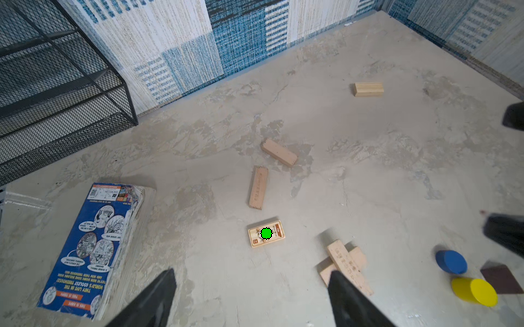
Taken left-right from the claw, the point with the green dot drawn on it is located 2.8 cm right.
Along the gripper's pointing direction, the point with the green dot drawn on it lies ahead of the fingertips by 16.6 cm.
